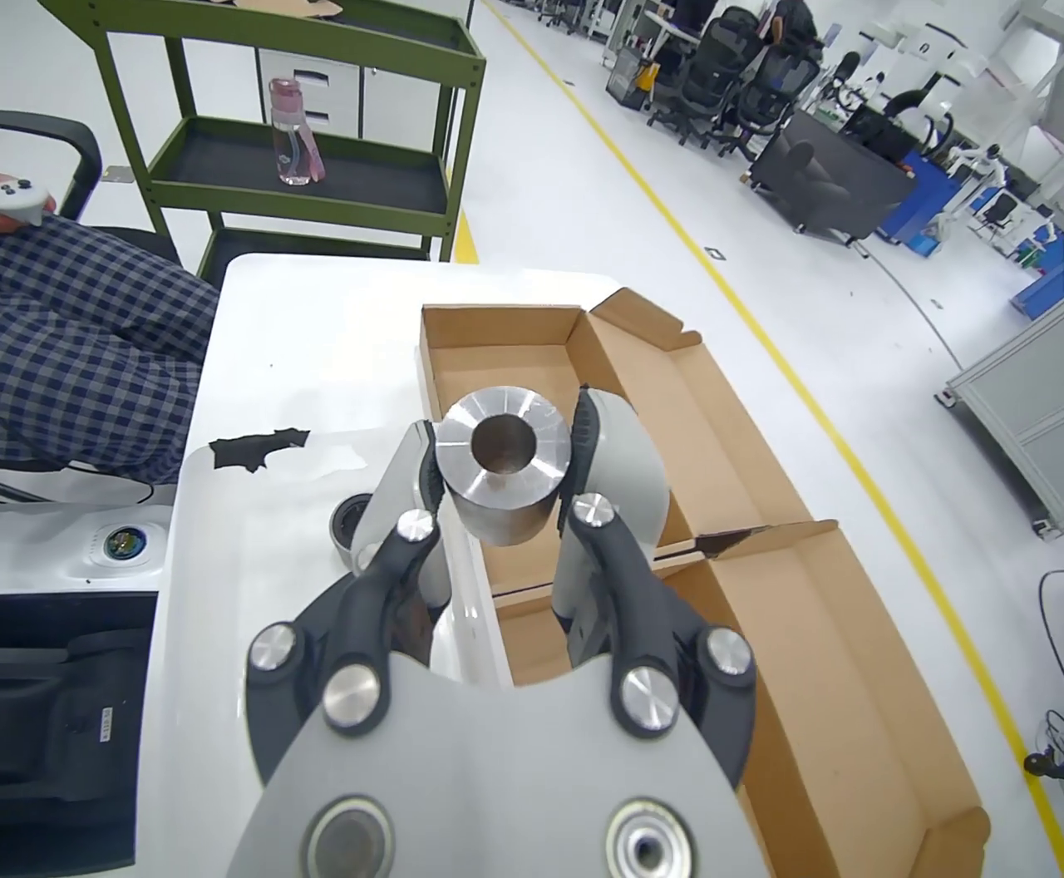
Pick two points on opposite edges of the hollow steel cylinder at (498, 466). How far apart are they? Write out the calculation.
Actual size ≈ 3.7 cm
Opposite edges: (449, 488), (569, 436)
Size in pixels = √((569 − 449)² + (488 − 436)²) = 131 px
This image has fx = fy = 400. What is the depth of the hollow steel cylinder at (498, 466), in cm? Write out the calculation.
Distance = focal length × actual size ÷ size in pixels = 400 × 3.7 ÷ 131 = 11.3 cm
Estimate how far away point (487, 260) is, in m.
1.624
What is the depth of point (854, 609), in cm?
43.2
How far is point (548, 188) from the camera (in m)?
2.108
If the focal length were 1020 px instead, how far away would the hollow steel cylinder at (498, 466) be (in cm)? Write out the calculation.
Distance = focal length × actual size ÷ size in pixels = 1020 × 3.7 ÷ 131 = 28.8 cm
